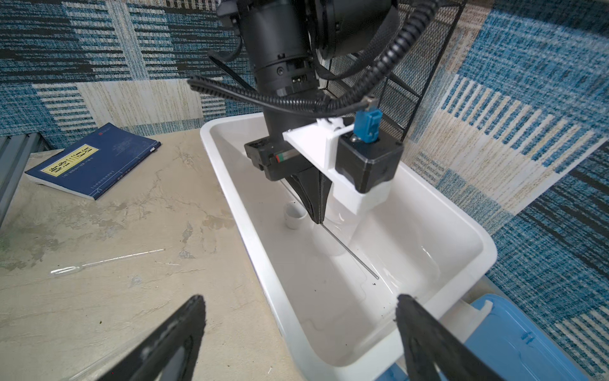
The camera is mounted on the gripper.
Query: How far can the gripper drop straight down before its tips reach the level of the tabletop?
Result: The tips are 239mm up.
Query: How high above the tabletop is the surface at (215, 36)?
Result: Its height is 189mm.
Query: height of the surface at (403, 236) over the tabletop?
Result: Its height is 88mm.
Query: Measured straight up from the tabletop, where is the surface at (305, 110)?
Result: It's 264mm up.
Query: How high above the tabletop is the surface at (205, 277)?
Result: Its height is 0mm.
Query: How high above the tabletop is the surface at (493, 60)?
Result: It's 277mm up.
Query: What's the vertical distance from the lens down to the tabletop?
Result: It's 340mm up.
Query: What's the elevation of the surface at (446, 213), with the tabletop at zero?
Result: It's 162mm up.
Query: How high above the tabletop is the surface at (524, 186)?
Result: It's 145mm up.
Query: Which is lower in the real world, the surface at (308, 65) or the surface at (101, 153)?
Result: The surface at (101, 153) is lower.
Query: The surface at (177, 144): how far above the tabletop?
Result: Its height is 0mm.
